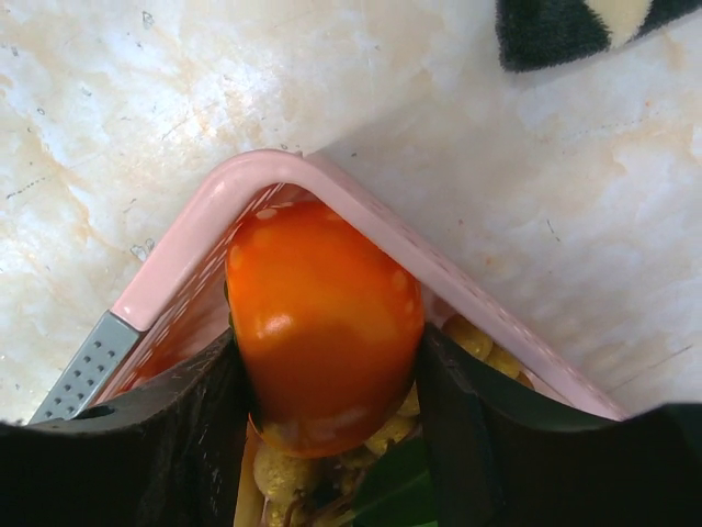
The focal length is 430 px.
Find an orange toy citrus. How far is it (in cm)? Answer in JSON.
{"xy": [327, 313], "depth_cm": 10.9}
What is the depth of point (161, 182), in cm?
18.3
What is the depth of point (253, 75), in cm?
16.6
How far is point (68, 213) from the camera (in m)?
0.189
